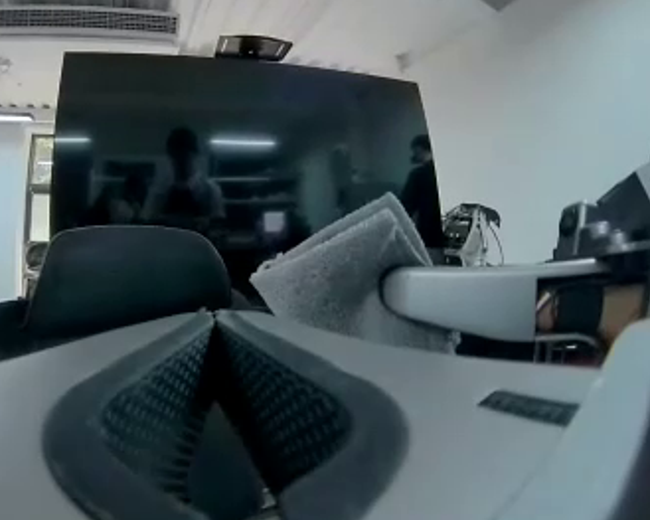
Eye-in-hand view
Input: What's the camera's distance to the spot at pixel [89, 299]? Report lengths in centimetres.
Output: The spot at pixel [89, 299] sits about 37.1 cm away.
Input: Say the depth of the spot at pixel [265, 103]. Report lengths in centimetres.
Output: That's 74.4 cm.
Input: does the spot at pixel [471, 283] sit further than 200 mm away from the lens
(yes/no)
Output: No.
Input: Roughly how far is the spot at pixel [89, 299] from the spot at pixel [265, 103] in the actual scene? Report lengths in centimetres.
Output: Roughly 66.3 cm.
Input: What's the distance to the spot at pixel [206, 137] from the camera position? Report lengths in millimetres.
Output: The depth is 665 mm.
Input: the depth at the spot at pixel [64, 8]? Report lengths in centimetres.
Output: The camera is 91.7 cm from the spot at pixel [64, 8].
